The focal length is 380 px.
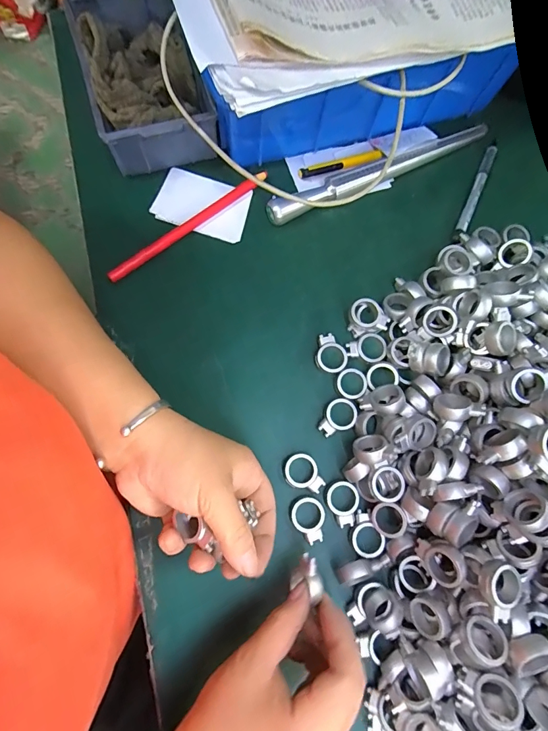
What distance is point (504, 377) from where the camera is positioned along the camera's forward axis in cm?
28.1

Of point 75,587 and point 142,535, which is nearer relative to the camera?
point 75,587

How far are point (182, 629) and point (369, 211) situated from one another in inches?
14.92

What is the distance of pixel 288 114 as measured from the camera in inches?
12.11

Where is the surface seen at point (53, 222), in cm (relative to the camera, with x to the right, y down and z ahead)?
(-68.5, -44.5, 118.3)

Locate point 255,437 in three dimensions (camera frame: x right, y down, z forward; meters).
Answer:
(-0.015, 0.059, 0.313)

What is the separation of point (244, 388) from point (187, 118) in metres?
0.218

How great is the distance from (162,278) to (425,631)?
33.5 cm

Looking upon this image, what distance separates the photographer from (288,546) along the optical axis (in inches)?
11.61

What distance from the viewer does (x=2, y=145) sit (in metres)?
1.272

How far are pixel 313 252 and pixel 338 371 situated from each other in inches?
4.38

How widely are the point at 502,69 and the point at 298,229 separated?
0.225 meters

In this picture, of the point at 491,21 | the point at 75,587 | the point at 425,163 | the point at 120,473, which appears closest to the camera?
the point at 75,587

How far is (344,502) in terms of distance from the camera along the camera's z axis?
29.6cm

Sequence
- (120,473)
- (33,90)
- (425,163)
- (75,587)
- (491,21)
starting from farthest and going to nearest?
(33,90) > (425,163) > (491,21) > (120,473) > (75,587)

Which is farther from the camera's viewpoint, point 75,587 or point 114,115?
point 114,115

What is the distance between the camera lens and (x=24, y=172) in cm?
120.8

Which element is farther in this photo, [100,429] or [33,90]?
[33,90]

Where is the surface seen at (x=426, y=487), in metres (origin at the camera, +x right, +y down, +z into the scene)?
(0.105, 0.084, 0.263)

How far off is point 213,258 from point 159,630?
297 mm

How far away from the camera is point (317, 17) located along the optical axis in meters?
0.267

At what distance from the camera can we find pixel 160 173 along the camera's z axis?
35.2 centimetres

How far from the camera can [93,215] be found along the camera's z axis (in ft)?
1.103
